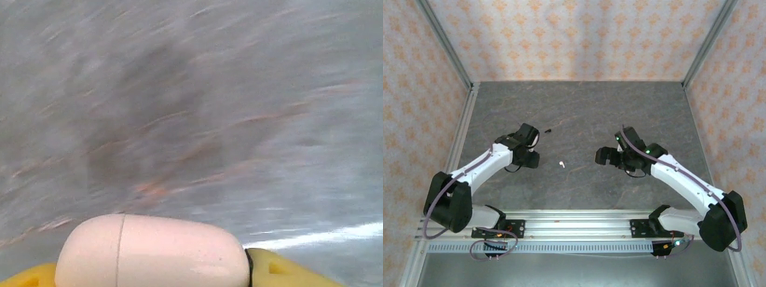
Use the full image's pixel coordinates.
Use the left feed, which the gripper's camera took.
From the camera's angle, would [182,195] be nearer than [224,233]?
No

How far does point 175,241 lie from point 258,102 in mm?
84

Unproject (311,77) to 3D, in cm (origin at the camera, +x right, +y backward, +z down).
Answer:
(4.6, -14.8, -2.5)

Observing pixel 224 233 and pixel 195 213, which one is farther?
pixel 195 213

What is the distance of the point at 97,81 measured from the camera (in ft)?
0.461

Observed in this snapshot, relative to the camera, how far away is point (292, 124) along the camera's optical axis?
0.151 meters

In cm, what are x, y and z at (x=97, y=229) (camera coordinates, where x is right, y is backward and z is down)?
(-2.1, -7.8, 1.9)

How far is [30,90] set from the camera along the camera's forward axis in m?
0.139

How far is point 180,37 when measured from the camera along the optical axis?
0.461 feet

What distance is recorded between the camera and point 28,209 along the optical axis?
0.483ft

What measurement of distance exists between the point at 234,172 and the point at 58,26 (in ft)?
0.296

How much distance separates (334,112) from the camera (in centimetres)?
15.1

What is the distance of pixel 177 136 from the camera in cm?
14.7

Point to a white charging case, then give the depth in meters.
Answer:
(149, 284), 0.073 meters

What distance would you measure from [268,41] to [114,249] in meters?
0.103

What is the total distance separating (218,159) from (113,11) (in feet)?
0.233

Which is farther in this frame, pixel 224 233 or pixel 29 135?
pixel 29 135

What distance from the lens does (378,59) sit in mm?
149
